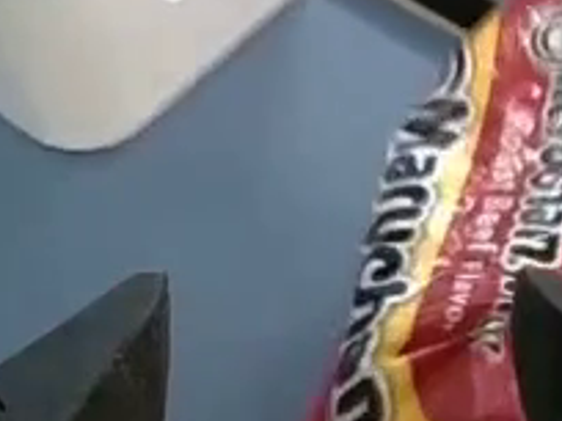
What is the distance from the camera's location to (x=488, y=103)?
7.12 inches

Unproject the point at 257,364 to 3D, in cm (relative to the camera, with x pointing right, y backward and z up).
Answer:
(-0.6, -24.6, -4.2)

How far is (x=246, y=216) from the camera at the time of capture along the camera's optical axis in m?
0.270

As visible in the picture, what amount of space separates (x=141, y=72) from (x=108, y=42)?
2.2 centimetres

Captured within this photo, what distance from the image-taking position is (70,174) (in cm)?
27.5

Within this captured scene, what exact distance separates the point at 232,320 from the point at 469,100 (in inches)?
3.98

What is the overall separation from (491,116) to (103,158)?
140mm

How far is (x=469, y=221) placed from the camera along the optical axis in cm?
16.2

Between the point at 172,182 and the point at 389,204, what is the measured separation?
0.375ft

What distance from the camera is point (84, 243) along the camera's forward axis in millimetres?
263

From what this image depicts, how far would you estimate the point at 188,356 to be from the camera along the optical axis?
246 millimetres

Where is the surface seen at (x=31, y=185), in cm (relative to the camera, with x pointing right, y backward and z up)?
(-7.6, -27.2, 0.8)

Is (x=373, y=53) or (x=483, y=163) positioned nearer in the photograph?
(x=483, y=163)

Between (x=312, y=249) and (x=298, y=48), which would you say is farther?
(x=298, y=48)

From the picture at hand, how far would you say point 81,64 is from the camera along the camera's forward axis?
244 millimetres

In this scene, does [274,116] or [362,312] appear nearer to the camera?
[362,312]

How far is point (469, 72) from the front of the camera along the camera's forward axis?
0.622 ft

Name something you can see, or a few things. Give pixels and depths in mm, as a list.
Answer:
- red Maruchan packet (488, 271): 153 mm
